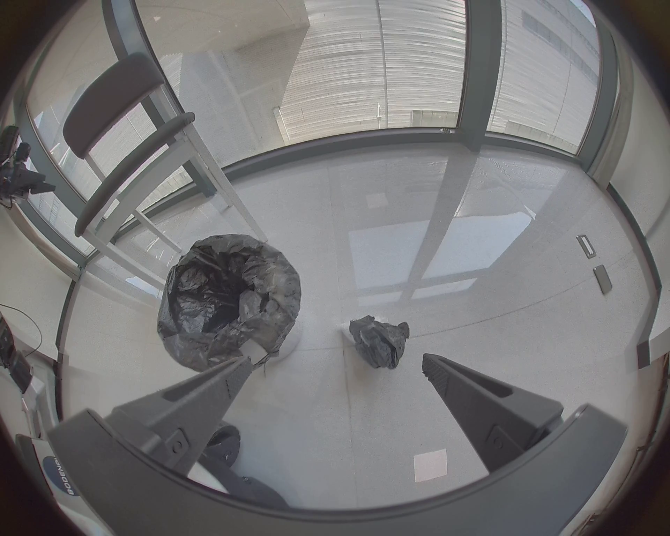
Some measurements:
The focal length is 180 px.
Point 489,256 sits 43cm from the camera.
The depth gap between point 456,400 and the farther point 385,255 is 43cm.
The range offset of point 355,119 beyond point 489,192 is 20cm.
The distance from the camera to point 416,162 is 69cm.
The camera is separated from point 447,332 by 36cm.
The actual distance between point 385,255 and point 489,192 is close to 54cm.
